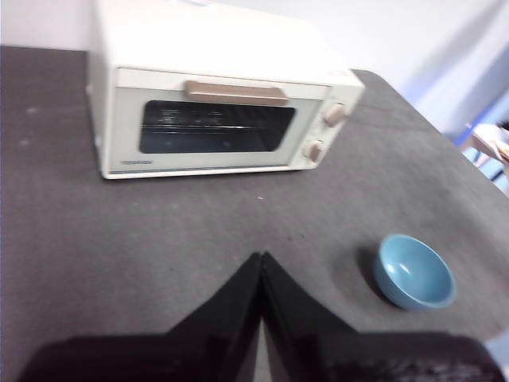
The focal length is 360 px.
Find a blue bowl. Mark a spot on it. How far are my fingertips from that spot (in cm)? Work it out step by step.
Where the fingertips would meet: at (263, 278), depth ≈ 12.3 cm
Blue bowl: at (414, 278), depth ≈ 58.3 cm
Forward = object depth − fingertip depth = 58.3 − 12.3 = 46.0 cm
Right of the fingertips ≈ 24.7 cm
Down from the fingertips ≈ 11.0 cm
Distance = √(forward² + right² + down²) = √(46.0² + 24.7² + 11.0²) = 53.4 cm
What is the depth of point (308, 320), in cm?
8.4
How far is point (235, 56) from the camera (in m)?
0.459
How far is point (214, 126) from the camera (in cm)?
50.1
